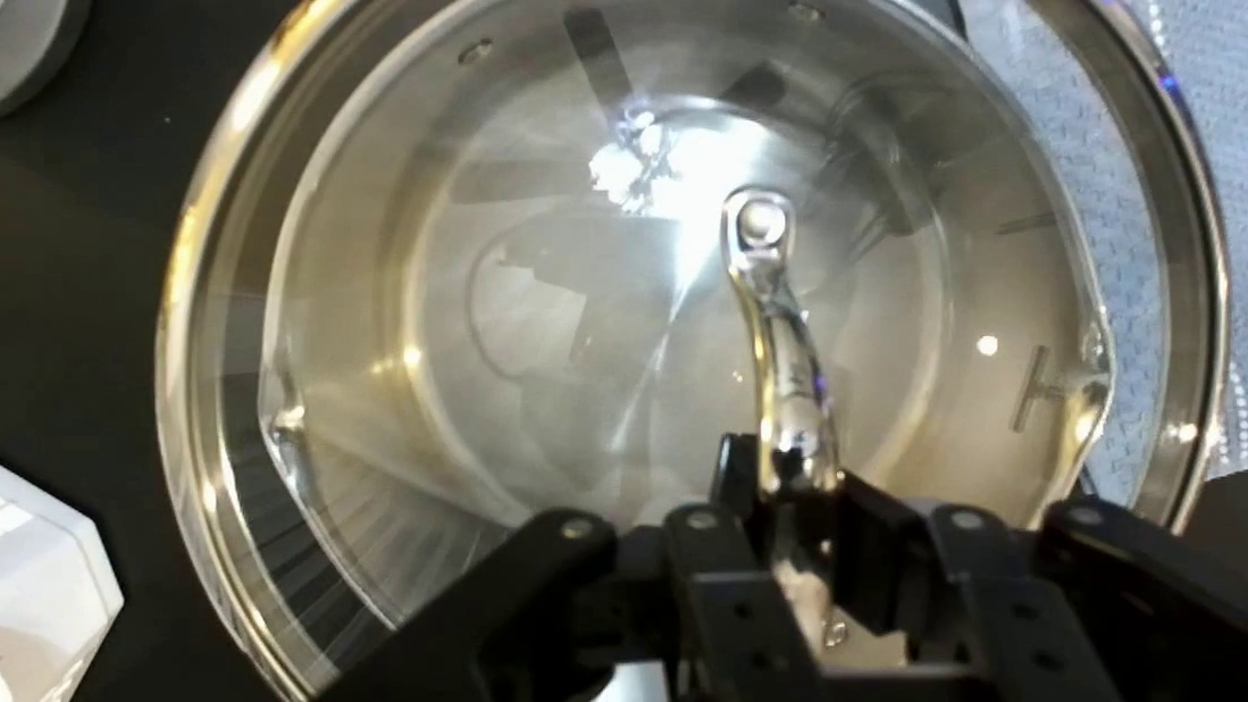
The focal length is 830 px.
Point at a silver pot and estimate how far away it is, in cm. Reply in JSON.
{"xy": [1023, 344], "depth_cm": 22.3}
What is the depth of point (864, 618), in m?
0.113
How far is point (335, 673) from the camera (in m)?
0.215
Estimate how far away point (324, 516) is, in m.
0.223
